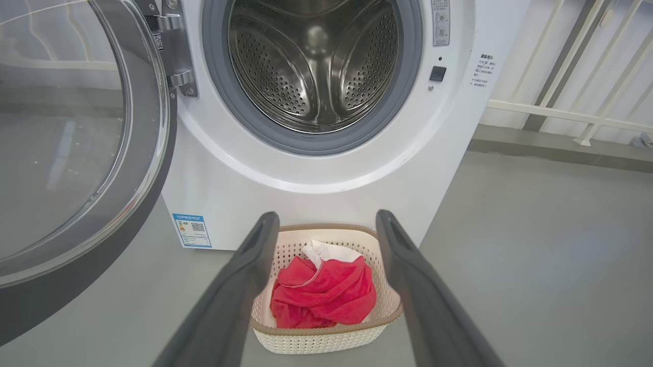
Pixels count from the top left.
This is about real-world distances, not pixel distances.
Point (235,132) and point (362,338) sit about forty-five centimetres from each other.
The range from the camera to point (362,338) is forty-five centimetres.
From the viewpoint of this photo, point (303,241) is fifty-nine centimetres away.
